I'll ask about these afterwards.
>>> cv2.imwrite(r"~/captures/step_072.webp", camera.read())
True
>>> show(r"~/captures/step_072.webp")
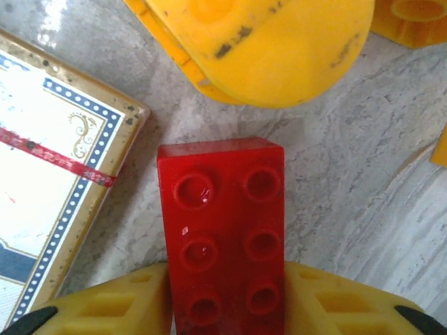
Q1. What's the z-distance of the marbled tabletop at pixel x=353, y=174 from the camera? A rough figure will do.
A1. 99 mm

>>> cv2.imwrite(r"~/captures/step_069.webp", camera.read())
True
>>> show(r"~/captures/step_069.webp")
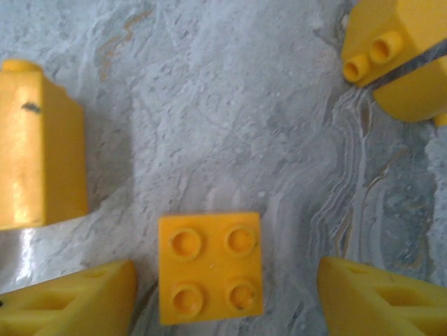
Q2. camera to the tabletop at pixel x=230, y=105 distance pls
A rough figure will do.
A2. 107 mm

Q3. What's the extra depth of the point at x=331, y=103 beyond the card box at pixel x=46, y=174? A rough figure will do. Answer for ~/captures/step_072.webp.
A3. 29 mm

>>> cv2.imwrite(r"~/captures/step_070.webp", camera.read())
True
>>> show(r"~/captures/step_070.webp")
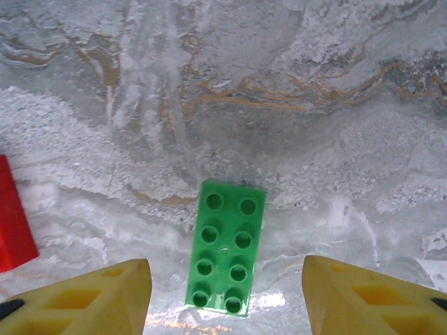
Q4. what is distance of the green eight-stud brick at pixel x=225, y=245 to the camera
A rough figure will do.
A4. 131 mm

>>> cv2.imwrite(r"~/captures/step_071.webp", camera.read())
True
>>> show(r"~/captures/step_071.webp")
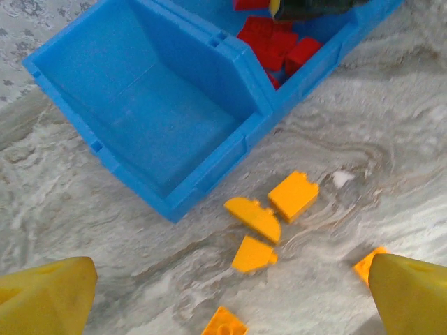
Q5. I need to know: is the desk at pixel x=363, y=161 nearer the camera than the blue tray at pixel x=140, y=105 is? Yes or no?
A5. yes

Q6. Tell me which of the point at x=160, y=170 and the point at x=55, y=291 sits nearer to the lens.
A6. the point at x=55, y=291

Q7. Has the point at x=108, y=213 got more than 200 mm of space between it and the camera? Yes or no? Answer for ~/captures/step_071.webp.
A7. yes

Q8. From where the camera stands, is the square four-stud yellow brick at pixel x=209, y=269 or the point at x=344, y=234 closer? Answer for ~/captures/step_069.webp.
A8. the square four-stud yellow brick at pixel x=209, y=269

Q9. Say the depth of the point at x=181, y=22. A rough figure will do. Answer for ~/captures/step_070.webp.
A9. 147 mm

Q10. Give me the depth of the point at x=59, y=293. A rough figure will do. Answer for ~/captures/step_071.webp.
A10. 76 mm

